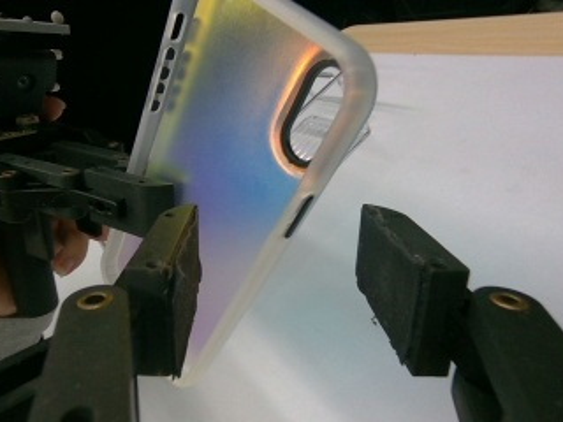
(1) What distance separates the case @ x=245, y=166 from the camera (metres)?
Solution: roughly 0.125 m
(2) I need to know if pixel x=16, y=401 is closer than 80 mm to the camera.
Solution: yes
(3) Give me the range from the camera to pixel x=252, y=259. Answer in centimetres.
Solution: roughly 12.8 cm
